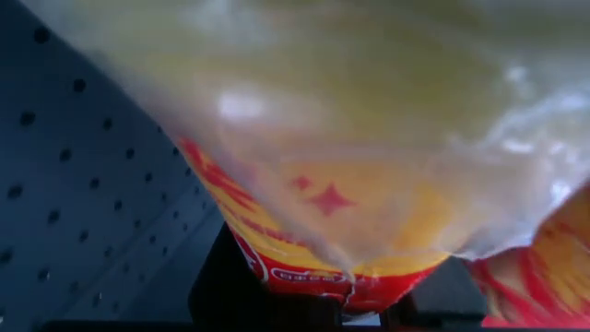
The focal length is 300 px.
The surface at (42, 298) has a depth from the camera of 0.167m.
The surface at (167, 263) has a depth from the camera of 0.247m.
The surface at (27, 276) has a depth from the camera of 0.156m.
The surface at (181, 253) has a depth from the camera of 0.257m.
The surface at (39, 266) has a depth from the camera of 0.159m.
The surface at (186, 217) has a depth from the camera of 0.249m.
